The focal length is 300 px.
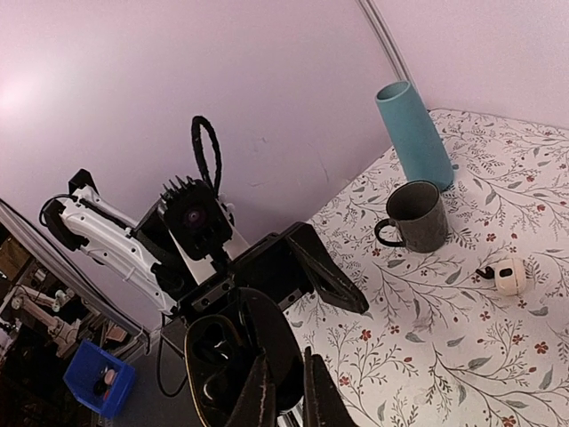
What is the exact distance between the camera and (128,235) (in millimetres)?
344

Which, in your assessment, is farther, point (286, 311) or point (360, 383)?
point (286, 311)

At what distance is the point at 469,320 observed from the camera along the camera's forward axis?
1.105ft

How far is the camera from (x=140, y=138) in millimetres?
605

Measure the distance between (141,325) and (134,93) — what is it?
1.962ft

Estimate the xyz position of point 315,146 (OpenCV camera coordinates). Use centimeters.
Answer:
(7.5, -16.7, 76.1)

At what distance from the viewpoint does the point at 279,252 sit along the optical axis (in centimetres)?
22.1

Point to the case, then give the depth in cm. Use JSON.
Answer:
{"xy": [228, 352], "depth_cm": 10.3}

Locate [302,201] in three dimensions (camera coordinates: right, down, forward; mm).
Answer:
(45, -27, 800)

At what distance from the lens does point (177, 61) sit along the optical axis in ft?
1.893

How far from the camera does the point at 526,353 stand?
25.5cm

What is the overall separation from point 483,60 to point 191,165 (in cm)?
70.3

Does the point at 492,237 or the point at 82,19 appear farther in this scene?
the point at 82,19

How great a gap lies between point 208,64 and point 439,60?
0.556m

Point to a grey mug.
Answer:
(416,216)

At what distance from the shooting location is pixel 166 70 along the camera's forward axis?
0.576m

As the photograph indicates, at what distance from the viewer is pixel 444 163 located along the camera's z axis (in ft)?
1.672

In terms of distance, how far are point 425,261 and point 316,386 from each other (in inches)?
17.38

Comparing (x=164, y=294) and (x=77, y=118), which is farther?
(x=77, y=118)
